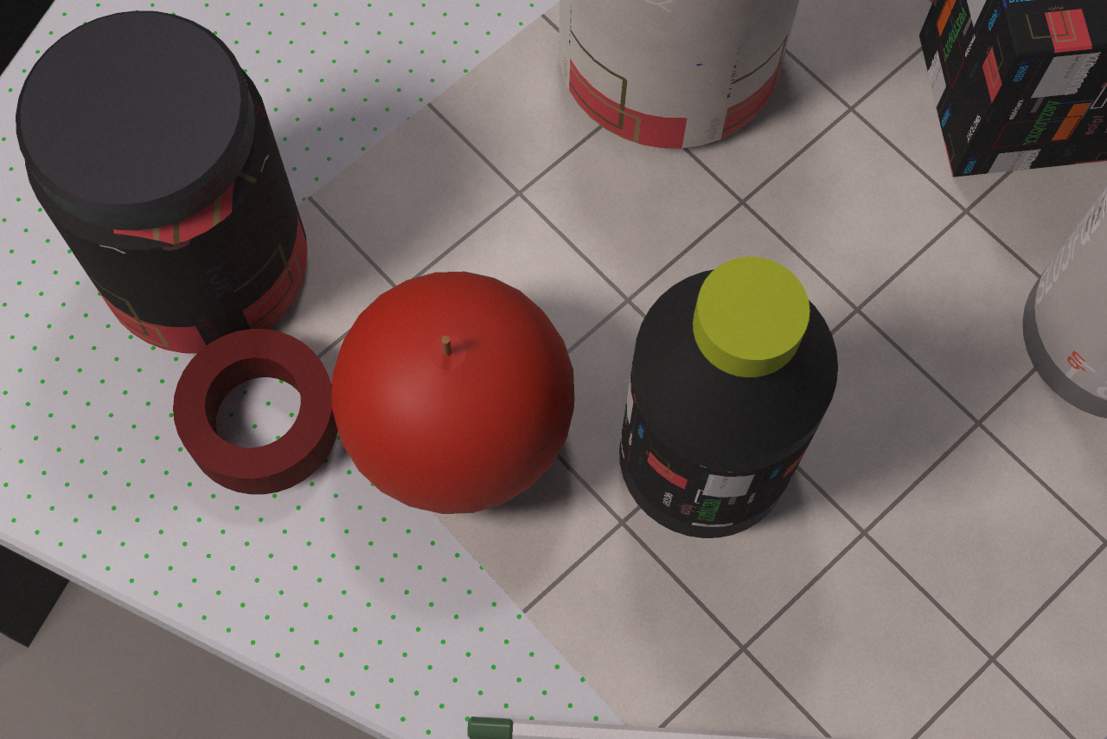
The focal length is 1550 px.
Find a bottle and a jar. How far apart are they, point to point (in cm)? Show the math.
Bottle: at (725, 396), depth ~ 42.9 cm
Jar: at (163, 177), depth ~ 44.7 cm
Offset across the image ~ 17.1 cm
Depth offset = 44.7 - 42.9 = 1.8 cm
Distance = sqrt(offset across the image**2 + depth offset**2) = sqrt(17.1**2 + 1.8**2) = 17.2 cm
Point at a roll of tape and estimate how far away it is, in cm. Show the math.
Position in the image: (238, 368)
Opposite edges: (220, 337), (293, 485)
Span in the image = sqrt((293 - 220)**2 + (485 - 337)**2) = 165 px
Actual span ~ 5.6 cm
Distance = focal length * actual span / span in the image = 1550 * 5.6 / 165 = 52.6 cm
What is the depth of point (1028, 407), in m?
0.54
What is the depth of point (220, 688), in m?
1.32
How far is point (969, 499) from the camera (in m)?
0.53
